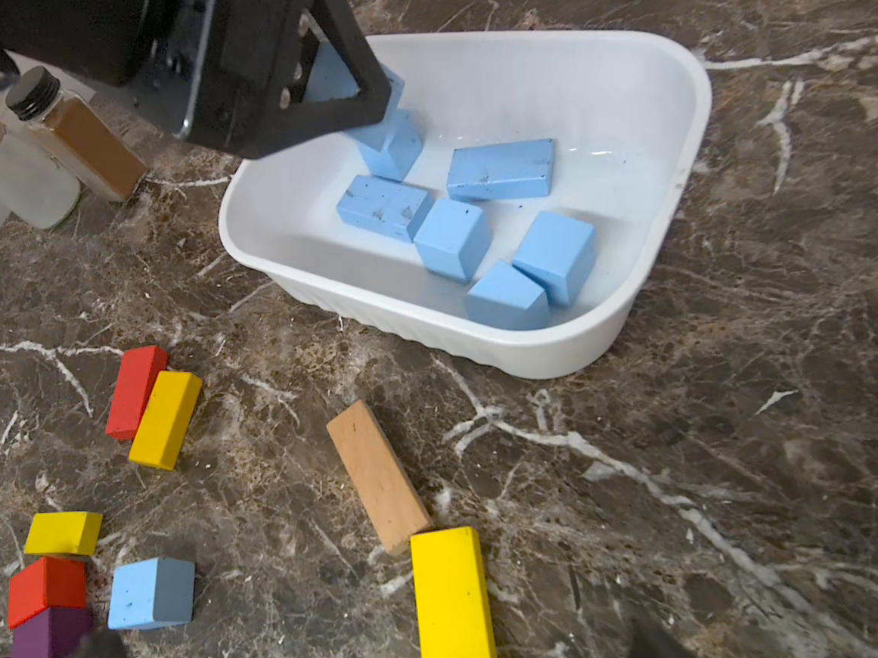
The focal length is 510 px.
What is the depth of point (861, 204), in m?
0.237
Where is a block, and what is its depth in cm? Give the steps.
Position in the image: (456, 629)
Edges: (418, 616), (488, 607)
Apparent span = sqrt((488 - 418)**2 + (616 - 607)**2) = 71 px
Actual span ~ 3.1 cm
Distance = focal length * actual span / apparent span = 510 * 3.1 / 71 = 22.3 cm
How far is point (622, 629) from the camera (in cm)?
20.8
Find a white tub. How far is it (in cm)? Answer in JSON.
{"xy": [612, 94], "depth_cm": 26.6}
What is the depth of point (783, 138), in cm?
26.4
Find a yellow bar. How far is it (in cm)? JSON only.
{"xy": [159, 440], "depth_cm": 32.6}
